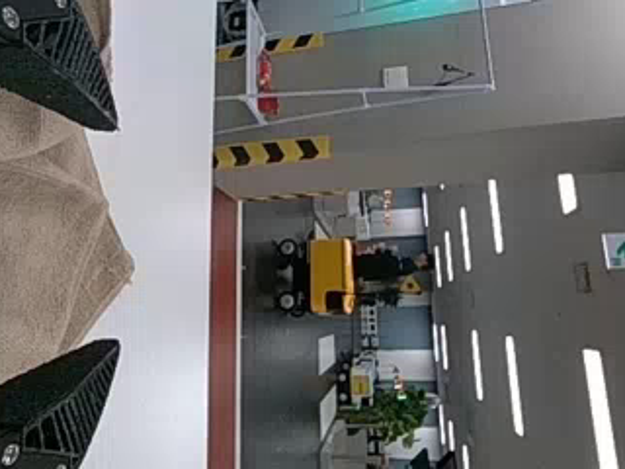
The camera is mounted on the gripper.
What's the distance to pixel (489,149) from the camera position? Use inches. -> 91.7 in or so.
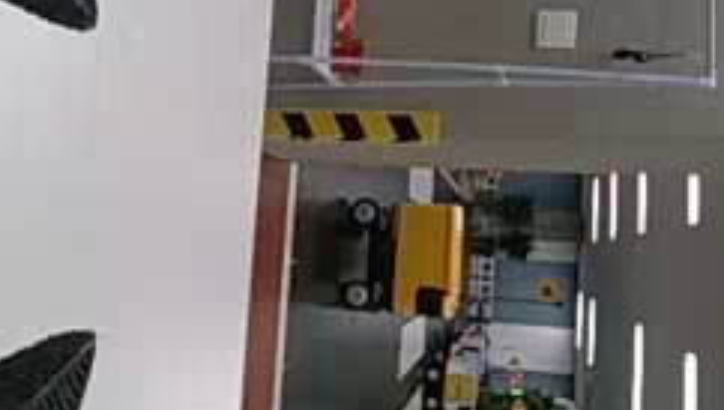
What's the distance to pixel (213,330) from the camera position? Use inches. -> 22.1 in or so.
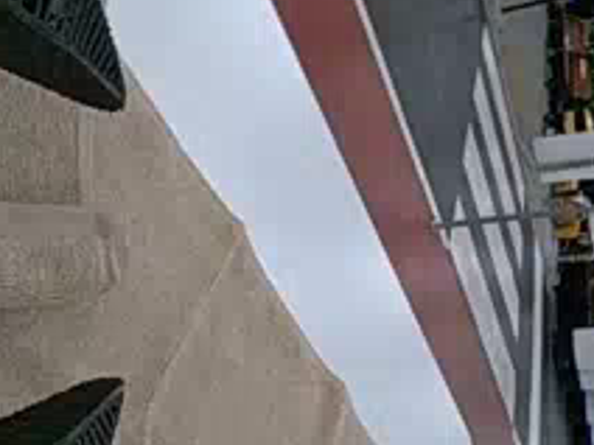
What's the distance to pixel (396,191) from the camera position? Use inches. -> 123.6 in or so.
